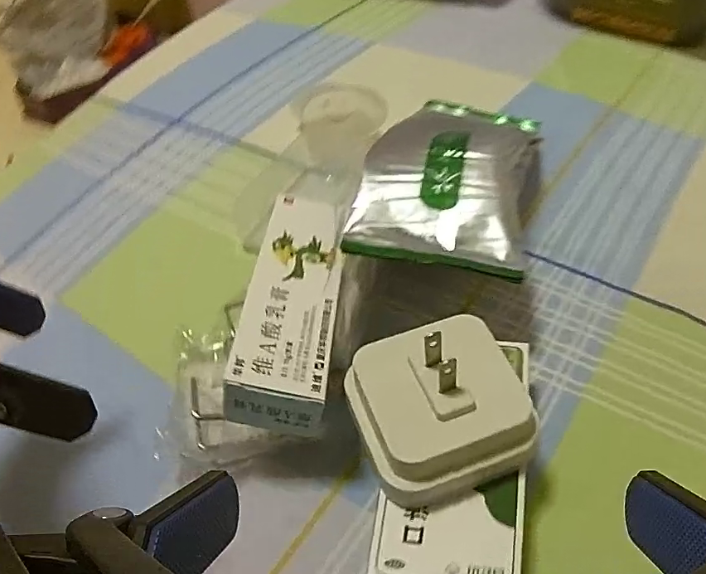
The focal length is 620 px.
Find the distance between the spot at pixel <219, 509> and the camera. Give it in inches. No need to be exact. 4 in
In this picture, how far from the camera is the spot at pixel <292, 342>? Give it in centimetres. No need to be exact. 24 cm
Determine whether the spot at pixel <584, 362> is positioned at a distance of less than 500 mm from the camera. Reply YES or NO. YES
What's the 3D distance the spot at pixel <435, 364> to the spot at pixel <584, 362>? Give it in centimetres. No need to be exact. 11 cm
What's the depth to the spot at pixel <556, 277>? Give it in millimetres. 325 mm
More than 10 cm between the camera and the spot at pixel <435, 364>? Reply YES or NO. YES
